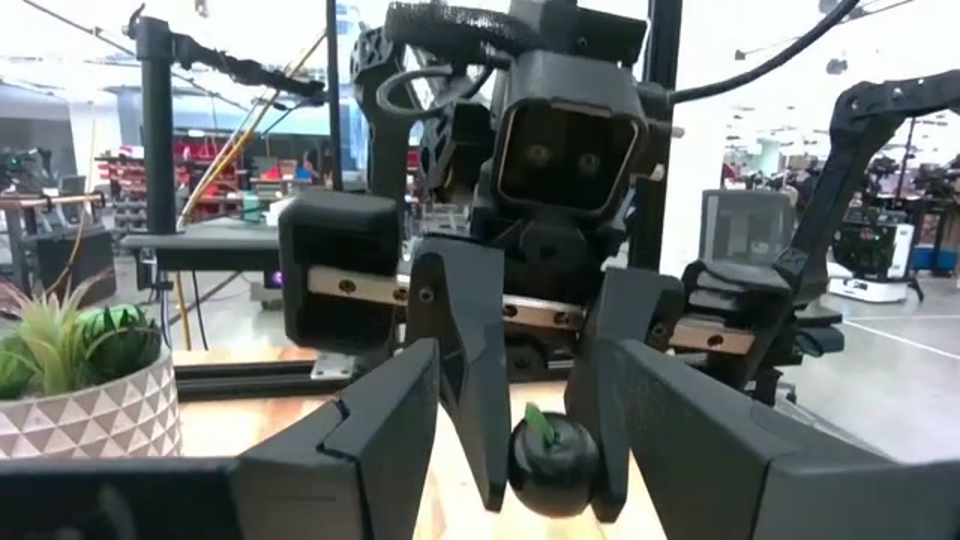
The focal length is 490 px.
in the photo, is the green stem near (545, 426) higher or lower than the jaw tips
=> lower
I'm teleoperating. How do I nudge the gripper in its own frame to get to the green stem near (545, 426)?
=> right by 0.6 centimetres, down by 2.6 centimetres, forward by 1.1 centimetres
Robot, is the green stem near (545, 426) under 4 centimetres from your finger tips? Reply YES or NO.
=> YES
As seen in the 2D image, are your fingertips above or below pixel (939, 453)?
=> above
